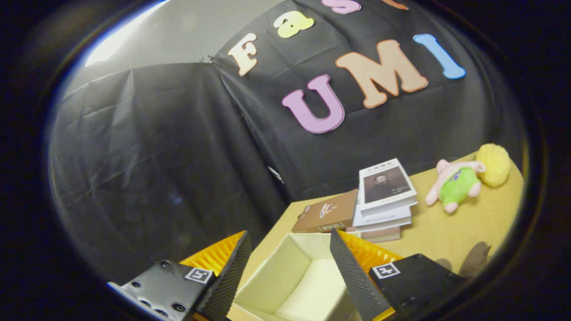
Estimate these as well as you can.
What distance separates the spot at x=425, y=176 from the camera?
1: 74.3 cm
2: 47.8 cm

2

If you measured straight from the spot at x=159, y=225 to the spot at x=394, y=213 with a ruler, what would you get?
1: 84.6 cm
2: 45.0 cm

1

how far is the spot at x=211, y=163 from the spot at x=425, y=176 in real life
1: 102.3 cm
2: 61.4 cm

1

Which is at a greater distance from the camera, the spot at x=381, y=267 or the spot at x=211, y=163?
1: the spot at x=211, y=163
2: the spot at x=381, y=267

1

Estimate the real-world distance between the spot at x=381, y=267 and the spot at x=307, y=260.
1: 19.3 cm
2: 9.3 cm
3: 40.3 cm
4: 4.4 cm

3

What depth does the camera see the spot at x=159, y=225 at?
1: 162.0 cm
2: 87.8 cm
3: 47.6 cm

3

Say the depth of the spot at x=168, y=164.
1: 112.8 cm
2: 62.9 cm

2

